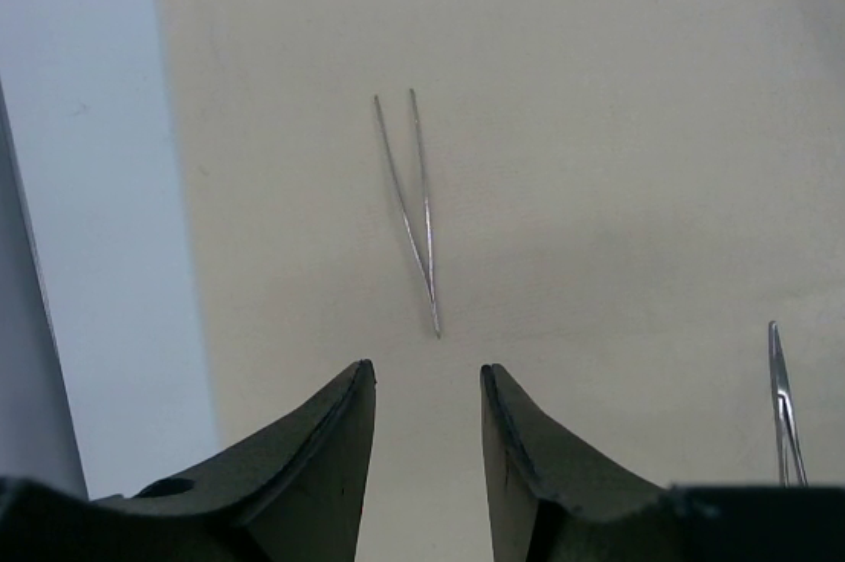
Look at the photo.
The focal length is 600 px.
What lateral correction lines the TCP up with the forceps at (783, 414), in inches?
7.8 in right.

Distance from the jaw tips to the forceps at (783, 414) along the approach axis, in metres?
0.093 m.

